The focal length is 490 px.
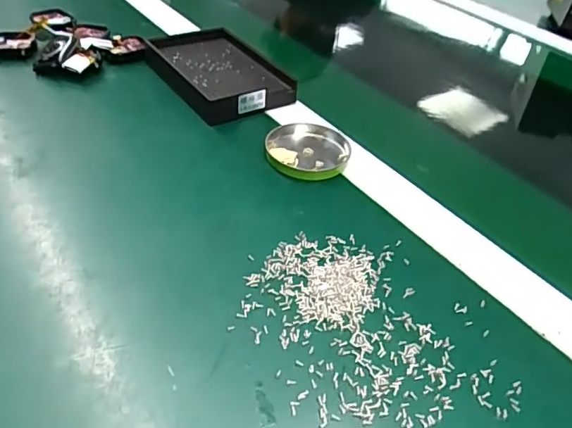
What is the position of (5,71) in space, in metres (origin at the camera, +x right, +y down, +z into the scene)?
(-0.261, -0.133, 0.456)

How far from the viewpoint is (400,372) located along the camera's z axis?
0.821 ft

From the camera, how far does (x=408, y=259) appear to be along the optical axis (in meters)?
0.312

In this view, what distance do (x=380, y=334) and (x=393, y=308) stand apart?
2.2 cm

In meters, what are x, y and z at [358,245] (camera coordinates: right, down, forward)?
(0.046, 0.020, 0.315)

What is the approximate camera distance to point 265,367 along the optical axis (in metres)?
0.246

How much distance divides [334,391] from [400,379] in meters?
0.035

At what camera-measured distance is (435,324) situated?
10.80 inches

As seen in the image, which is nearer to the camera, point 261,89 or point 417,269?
point 417,269

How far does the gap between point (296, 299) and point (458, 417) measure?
0.332ft

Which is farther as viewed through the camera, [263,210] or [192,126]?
[192,126]

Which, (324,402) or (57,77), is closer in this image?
(324,402)

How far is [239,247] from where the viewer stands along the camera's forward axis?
30.4 cm

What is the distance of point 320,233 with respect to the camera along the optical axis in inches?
12.59

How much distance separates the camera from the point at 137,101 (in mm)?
431

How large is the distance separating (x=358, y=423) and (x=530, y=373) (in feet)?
0.328

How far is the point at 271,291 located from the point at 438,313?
9.6cm

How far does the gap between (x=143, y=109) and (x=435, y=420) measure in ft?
1.079

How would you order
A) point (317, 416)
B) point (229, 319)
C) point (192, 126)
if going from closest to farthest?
point (317, 416)
point (229, 319)
point (192, 126)

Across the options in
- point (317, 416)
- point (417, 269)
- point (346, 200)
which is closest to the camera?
point (317, 416)

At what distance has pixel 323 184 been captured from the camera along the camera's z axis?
1.208 ft

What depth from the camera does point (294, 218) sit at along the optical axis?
1.088ft

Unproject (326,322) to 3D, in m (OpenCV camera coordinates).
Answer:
(0.022, 0.059, 0.269)
